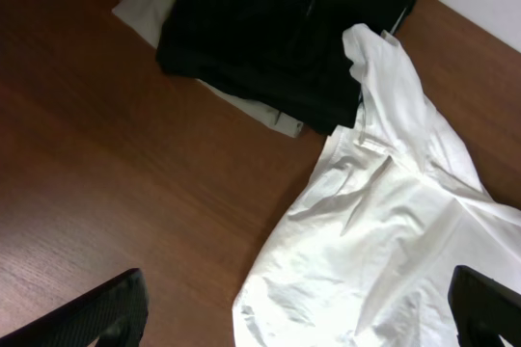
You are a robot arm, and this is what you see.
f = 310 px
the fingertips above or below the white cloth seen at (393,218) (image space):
below
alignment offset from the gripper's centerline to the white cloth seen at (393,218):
0.121 m right, then 0.161 m down
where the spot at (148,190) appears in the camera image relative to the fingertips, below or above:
above
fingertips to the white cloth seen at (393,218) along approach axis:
0.274 m
